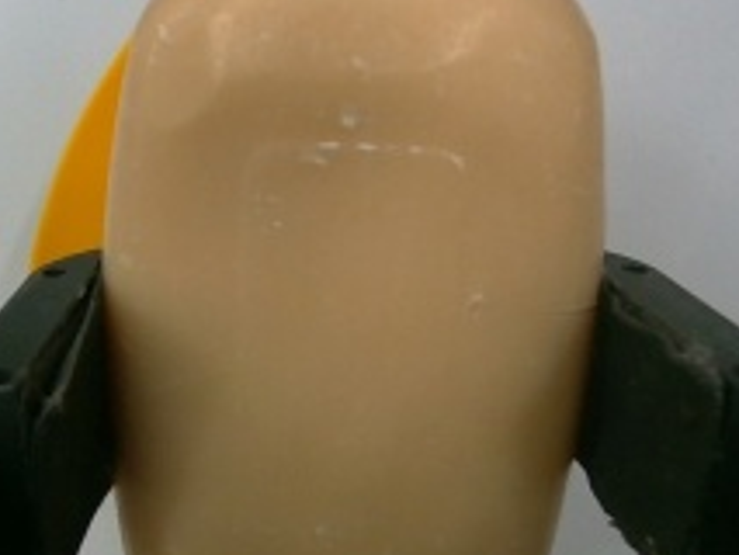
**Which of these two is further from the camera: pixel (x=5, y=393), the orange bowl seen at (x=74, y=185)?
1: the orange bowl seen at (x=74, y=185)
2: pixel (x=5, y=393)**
1

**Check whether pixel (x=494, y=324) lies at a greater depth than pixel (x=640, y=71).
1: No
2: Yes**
1

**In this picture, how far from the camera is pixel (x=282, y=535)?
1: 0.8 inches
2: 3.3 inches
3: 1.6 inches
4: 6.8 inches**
2

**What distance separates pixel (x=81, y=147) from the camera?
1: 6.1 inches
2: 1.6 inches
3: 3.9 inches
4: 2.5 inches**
1

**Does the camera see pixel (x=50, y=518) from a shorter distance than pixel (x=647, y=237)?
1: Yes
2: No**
1

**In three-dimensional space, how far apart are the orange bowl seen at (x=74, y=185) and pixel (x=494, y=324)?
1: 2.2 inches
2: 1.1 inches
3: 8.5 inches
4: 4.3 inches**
4

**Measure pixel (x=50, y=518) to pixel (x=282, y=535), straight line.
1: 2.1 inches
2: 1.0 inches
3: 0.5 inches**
2

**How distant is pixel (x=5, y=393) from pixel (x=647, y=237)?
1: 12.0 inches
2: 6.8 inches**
2

